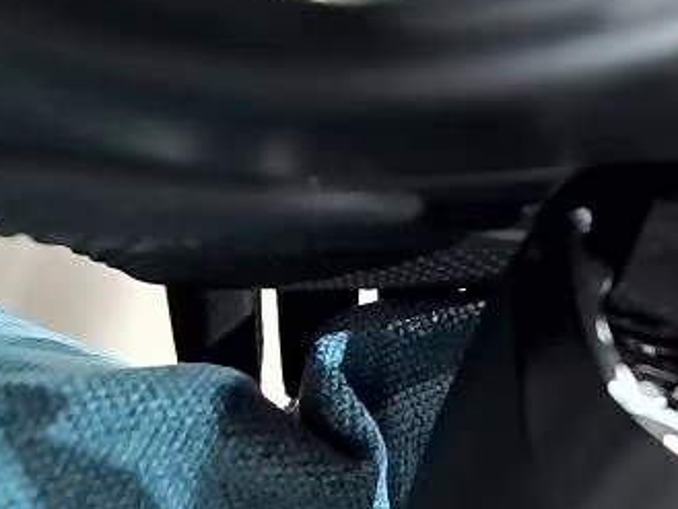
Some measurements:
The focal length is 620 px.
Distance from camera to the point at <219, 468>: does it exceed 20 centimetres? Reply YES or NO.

NO.

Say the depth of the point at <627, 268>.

7 centimetres.

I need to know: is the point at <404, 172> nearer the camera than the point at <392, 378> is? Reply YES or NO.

YES.

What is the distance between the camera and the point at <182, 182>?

7 centimetres.

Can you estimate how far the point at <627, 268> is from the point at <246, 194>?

4 centimetres.

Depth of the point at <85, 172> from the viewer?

7 centimetres.

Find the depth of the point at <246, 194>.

7 centimetres.

